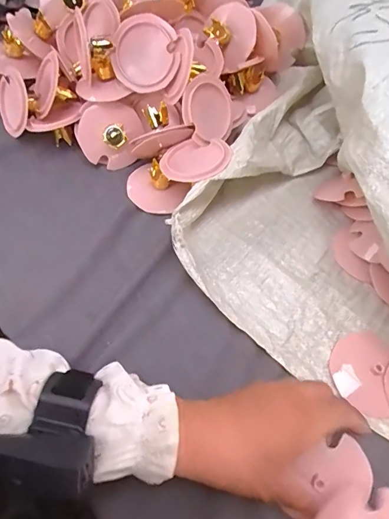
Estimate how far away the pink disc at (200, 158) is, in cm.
44.3
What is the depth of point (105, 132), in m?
0.464
